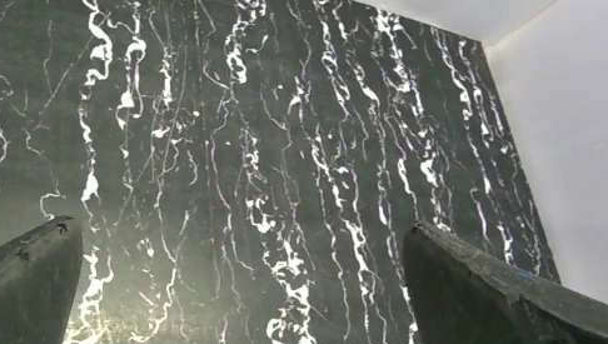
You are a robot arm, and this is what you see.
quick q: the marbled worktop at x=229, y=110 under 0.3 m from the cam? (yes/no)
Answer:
No.
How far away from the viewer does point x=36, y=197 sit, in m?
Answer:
0.465 m.
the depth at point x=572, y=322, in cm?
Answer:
8.2 cm.
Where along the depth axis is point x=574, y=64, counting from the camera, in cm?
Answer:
92.7 cm.
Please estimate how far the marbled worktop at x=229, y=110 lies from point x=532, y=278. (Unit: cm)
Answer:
55.1 cm.
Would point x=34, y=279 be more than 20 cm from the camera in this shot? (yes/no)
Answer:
No.
